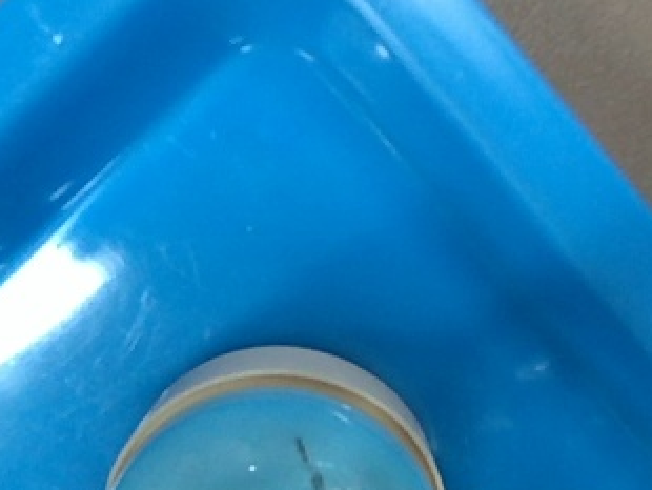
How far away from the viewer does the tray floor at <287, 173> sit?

14.8 cm

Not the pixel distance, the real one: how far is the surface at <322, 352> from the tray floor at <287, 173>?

3.3 cm

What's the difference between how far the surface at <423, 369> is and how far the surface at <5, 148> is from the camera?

2.8 cm

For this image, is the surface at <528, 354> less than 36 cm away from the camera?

Yes

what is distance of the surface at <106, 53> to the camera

12.1 cm

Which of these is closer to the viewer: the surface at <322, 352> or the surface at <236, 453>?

The surface at <236, 453>

